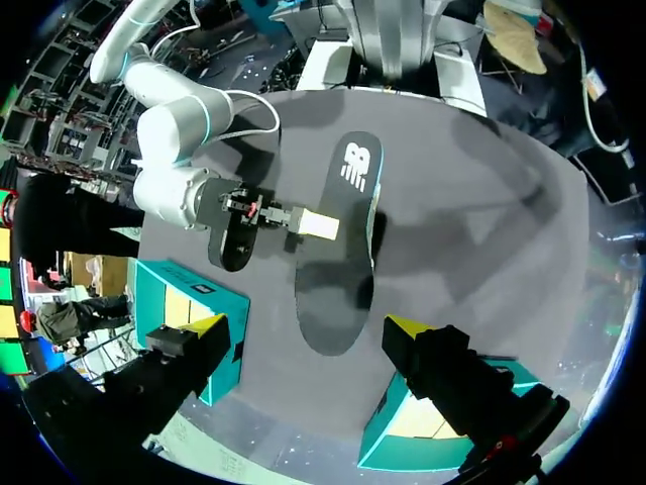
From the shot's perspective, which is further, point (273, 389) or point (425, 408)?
point (273, 389)

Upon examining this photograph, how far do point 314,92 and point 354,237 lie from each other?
51.3 cm

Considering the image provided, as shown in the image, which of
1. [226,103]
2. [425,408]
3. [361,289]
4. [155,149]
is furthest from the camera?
[425,408]

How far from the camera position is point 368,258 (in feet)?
0.698

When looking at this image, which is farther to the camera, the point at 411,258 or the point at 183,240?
the point at 183,240

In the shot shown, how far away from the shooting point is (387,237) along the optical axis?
1.431 ft

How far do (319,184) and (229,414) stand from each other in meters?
0.807

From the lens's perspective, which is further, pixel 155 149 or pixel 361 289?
pixel 155 149

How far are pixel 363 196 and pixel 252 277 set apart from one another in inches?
15.39

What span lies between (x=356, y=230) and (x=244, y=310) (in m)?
0.404

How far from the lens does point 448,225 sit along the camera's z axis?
39.8 cm

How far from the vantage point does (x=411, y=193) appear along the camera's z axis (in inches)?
16.73

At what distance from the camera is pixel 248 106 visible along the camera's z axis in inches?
22.30

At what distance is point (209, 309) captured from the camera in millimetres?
389

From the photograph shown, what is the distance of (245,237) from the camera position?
26.4 cm

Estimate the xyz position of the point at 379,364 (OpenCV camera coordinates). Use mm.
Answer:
(147, 283, 420)

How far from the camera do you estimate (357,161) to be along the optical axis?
22.6cm

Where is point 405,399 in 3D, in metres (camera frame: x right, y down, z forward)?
(0.155, 0.273, 0.271)

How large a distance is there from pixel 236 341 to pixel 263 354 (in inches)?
3.18

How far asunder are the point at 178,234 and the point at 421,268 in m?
0.718

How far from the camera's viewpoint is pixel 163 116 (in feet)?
0.701

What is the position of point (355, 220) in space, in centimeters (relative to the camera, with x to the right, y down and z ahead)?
(4.2, -2.2, 22.0)

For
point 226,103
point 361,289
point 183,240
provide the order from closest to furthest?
point 361,289 → point 226,103 → point 183,240
